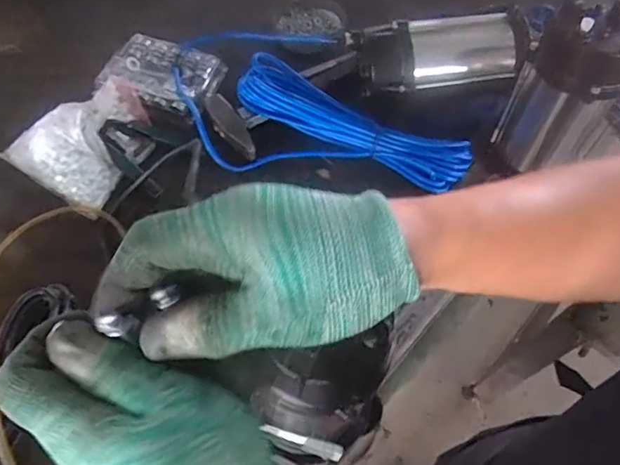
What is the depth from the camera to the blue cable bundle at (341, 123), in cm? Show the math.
Edge pixels: (242, 76), (464, 173)
Physical span across the view ≈ 36.7 cm
Apparent span = √((464 - 242)² + (173 - 76)²) = 242 px
Focal length ≈ 530 px
Depth = focal length × physical span / apparent span = 530 × 36.7 / 242 = 80.4 cm
